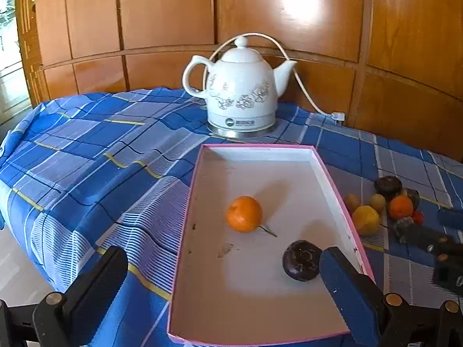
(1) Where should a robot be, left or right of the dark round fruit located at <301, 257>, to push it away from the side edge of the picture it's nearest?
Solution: right
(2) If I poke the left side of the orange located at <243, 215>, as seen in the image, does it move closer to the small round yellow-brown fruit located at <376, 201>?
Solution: yes
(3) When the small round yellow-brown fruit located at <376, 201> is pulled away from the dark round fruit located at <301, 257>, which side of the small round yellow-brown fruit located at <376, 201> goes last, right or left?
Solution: left
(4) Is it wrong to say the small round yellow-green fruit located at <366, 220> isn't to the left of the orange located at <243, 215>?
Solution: no
